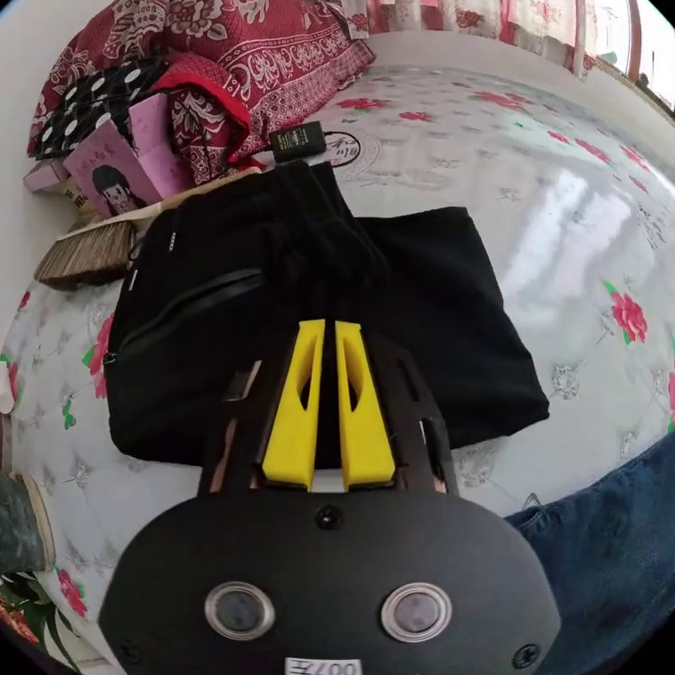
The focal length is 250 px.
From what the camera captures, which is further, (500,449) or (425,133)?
(425,133)

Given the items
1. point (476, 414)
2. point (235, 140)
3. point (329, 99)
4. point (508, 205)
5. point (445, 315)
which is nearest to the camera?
point (476, 414)

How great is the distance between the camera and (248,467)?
63 mm

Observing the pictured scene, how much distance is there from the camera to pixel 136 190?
0.320 metres

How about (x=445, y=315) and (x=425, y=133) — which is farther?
(x=425, y=133)

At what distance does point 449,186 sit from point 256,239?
309 mm

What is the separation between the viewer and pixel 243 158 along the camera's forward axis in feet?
1.307

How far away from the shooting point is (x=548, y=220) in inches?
10.95

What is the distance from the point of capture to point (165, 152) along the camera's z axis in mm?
317

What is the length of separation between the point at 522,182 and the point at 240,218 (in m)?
0.468

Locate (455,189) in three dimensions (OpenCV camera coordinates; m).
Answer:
(0.183, -0.225, 0.319)

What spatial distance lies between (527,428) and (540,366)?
0.063 meters

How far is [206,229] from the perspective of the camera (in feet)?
0.698

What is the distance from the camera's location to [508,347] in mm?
181

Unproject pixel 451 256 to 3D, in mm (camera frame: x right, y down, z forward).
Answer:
(112, -77, 221)

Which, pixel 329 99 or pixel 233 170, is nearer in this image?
pixel 233 170

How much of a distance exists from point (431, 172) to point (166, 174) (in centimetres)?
47.7

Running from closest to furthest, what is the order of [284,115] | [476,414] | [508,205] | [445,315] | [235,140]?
[476,414], [445,315], [508,205], [235,140], [284,115]

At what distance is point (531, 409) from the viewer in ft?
0.493

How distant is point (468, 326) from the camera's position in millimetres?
194

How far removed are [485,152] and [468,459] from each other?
1.804 ft

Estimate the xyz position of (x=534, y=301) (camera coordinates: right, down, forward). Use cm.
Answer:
(22.0, -3.7, 22.6)
